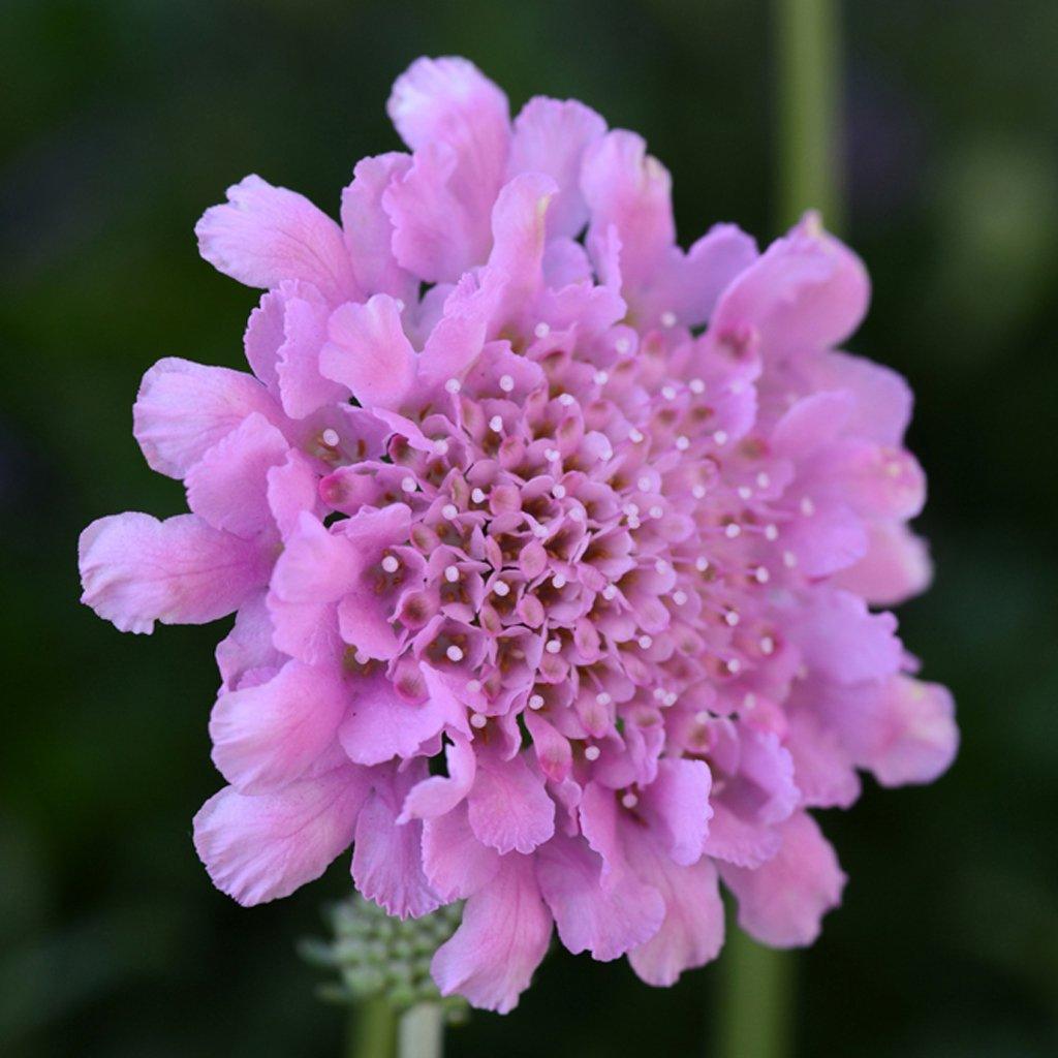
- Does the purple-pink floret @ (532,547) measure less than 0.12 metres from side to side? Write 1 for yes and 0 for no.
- 1
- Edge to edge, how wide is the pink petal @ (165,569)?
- ~0.006 metres
